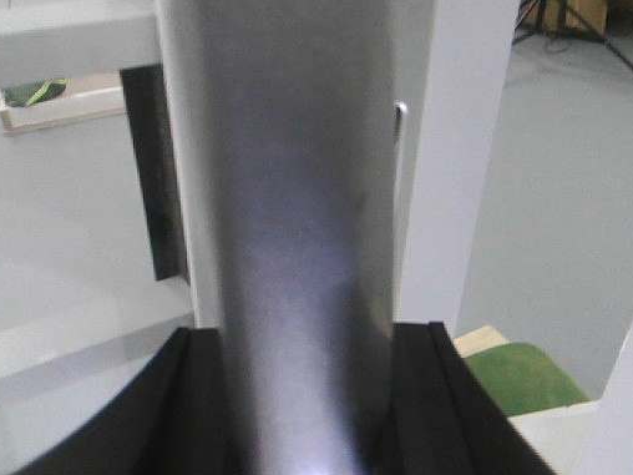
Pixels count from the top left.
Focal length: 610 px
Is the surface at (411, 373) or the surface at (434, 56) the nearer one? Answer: I'd say the surface at (411, 373).
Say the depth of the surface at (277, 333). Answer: Roughly 8.9 centimetres from the viewpoint.
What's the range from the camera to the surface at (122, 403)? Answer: Depth: 8.5 centimetres.
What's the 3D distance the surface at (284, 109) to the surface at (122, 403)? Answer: Around 4.6 centimetres, point to point.
